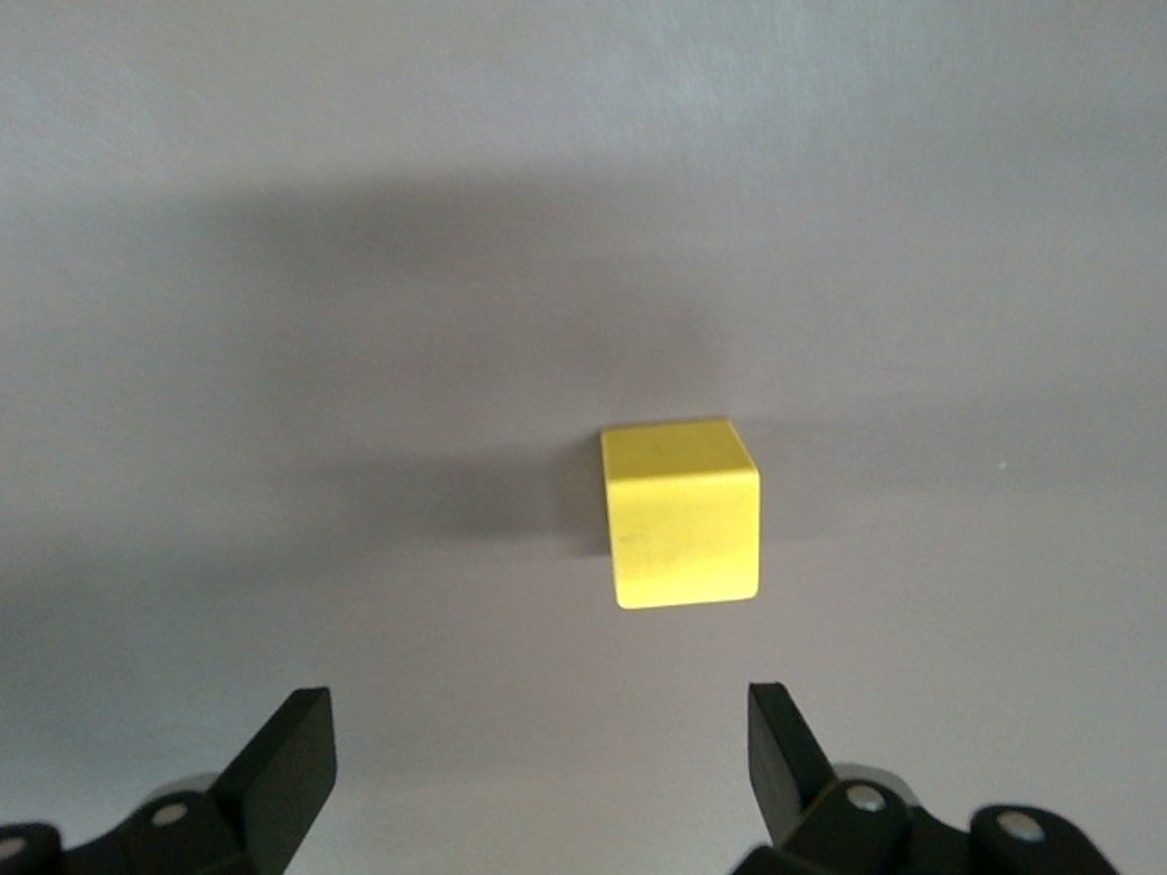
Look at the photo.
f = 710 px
Prompt: gripper aperture needed for the block at (679,514)?
1) 7 inches
2) 4 inches
3) 2 inches
Response: 3

Prompt: What is the distance between the camera and the block at (679,514)?
1) 12 inches
2) 8 inches
Response: 2

